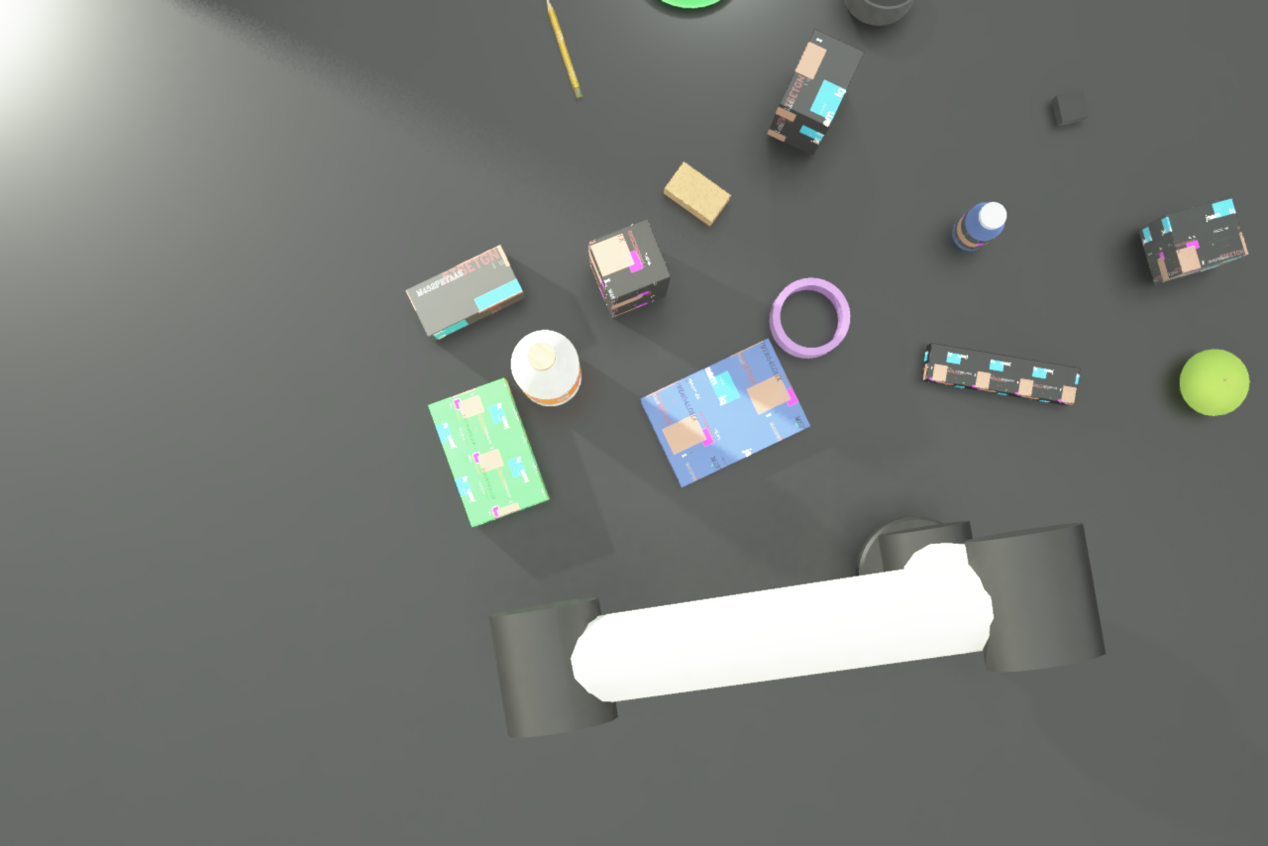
range the box located at (696, 193) to the bottle located at (979, 226): 0.3 metres
range point (607, 283) to point (631, 542): 0.4 metres
range point (229, 349) to point (718, 457): 0.6 metres
range point (361, 252) to point (663, 405): 0.4 metres
point (607, 283) depth: 2.1 metres
depth reading for the box located at (696, 193): 2.3 metres
